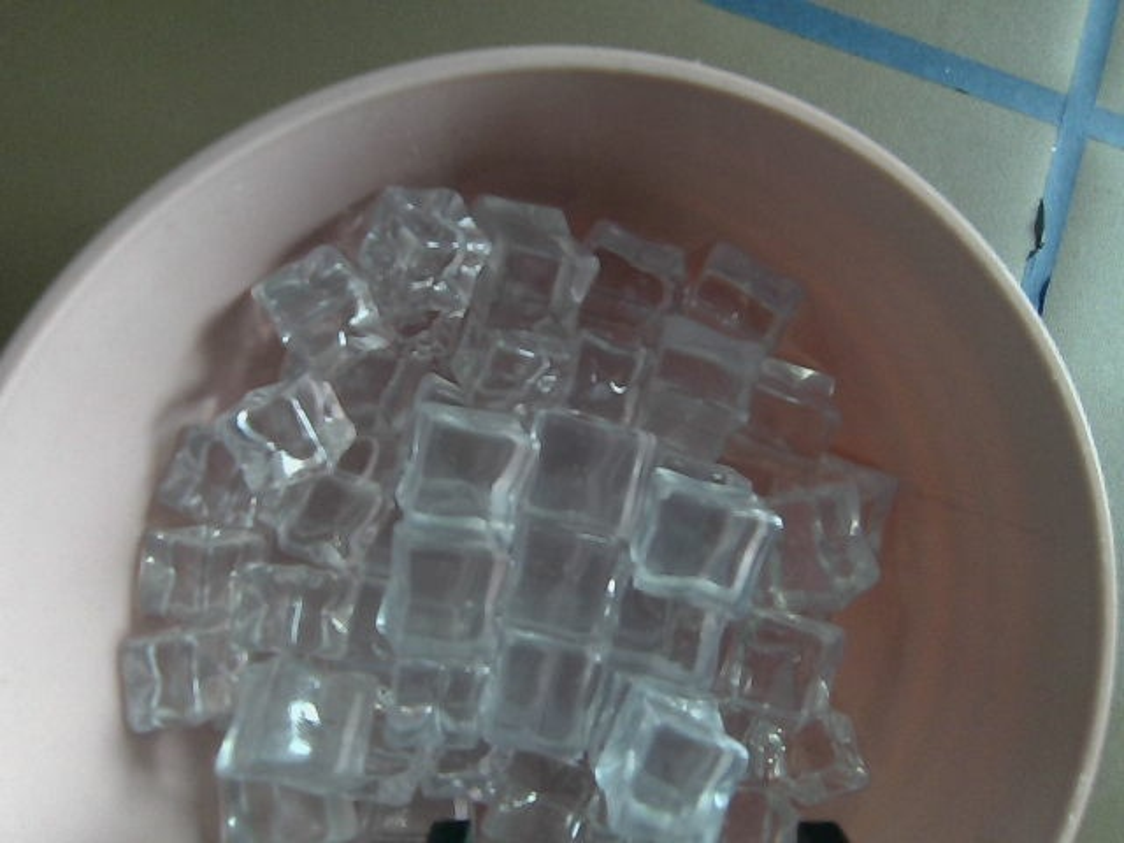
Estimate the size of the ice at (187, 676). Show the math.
Real size ≈ 2.2 cm
Edge pixels: (124, 683), (237, 672)
Size in the image = √((237 - 124)² + (683 - 672)²) = 114 px
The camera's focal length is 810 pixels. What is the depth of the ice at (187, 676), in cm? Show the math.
Distance = focal length · real size / size in the image = 810 · 2.2 / 114 = 15.6 cm
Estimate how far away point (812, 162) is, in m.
0.14
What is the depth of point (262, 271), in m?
0.16
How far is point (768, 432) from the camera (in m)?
0.18
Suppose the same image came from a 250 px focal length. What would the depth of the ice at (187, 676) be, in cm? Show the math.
Distance = focal length · real size / size in the image = 250 · 2.2 / 114 = 4.8 cm
